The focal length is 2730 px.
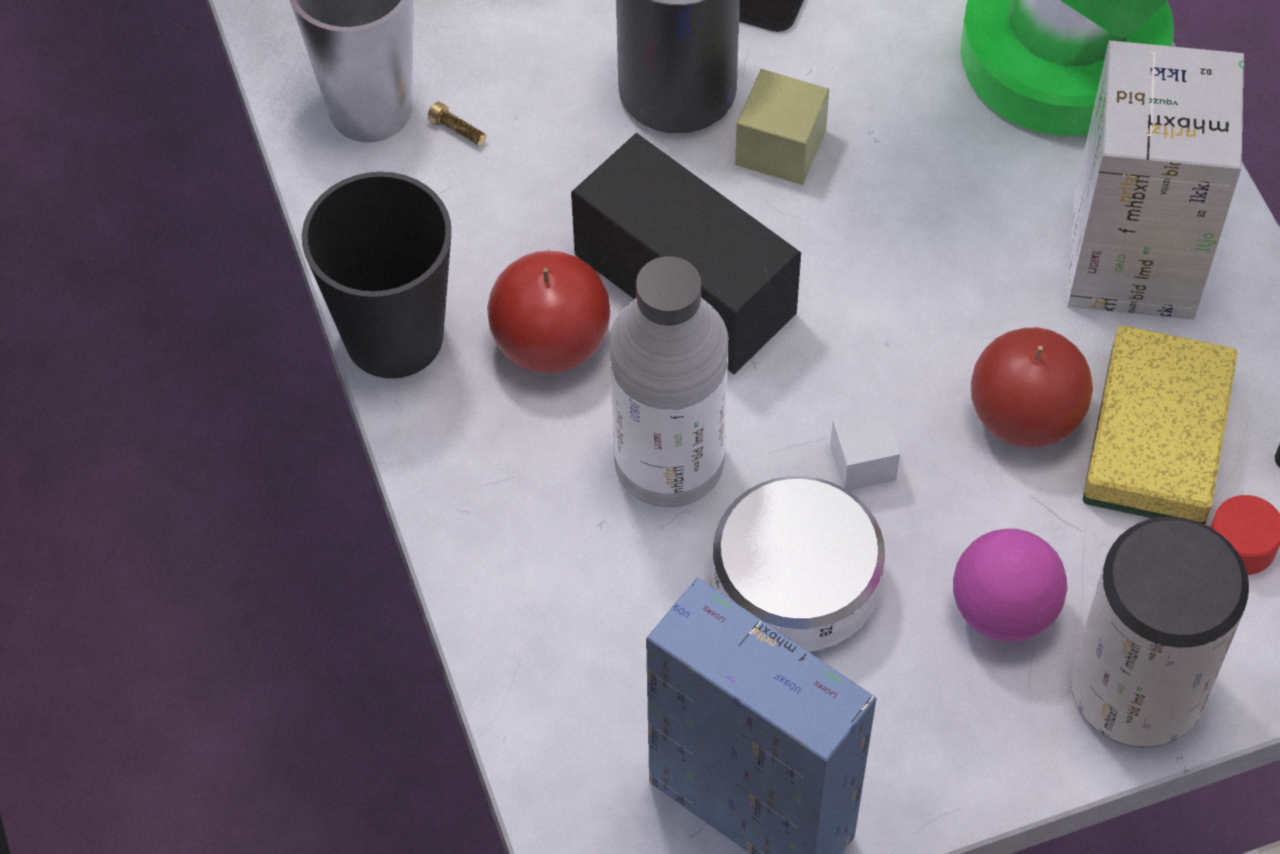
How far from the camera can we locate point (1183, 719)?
129.8 centimetres

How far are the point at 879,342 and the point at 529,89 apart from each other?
25.2 centimetres

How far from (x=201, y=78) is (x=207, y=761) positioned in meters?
0.63

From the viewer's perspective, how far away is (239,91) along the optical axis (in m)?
1.54

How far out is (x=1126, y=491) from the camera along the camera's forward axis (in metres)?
1.37

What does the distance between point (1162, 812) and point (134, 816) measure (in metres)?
0.74

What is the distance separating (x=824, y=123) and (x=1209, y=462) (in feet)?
0.95

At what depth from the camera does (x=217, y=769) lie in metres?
2.00

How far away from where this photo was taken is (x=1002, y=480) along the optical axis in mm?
1397

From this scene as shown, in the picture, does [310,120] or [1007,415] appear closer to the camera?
[1007,415]

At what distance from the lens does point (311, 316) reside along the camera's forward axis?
219.1 cm

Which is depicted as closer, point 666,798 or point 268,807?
point 666,798

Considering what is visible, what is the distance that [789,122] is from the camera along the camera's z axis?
146.2cm

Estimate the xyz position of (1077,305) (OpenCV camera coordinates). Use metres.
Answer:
(0.232, -0.064, 1.445)

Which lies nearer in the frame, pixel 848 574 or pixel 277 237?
pixel 848 574

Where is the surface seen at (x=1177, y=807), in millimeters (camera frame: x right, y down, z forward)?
(389, 276, 1974)

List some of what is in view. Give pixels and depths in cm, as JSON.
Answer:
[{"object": "bottle", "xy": [669, 387], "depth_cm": 128.9}, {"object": "bolt", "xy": [455, 123], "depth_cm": 150.1}]

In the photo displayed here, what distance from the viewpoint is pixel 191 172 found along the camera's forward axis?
7.422 feet
